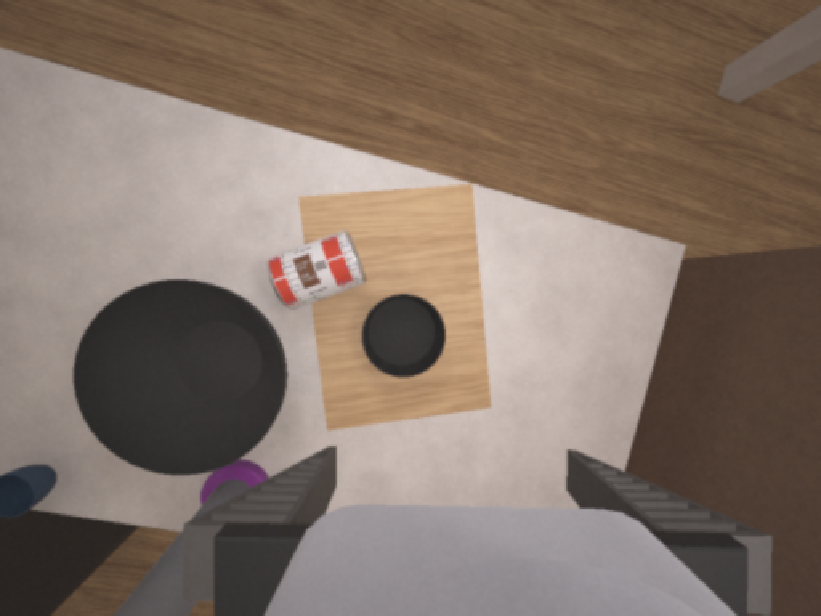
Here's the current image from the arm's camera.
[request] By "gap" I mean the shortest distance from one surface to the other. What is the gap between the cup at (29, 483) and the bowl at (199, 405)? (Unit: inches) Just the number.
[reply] 6.0
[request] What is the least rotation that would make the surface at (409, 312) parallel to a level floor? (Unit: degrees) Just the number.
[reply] 0
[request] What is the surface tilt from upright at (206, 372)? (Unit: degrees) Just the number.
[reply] 90
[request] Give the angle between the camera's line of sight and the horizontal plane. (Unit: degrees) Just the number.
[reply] 83
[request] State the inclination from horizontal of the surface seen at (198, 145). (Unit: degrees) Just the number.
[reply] 0
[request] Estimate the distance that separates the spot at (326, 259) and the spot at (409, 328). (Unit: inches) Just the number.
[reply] 6.2
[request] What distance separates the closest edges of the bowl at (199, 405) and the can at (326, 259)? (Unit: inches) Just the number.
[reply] 1.0
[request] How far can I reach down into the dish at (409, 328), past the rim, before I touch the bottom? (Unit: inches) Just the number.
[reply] 1.6
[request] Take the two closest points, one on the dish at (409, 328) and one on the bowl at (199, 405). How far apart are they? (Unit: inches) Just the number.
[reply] 3.8
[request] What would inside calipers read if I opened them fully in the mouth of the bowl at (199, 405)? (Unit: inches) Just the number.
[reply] 8.9
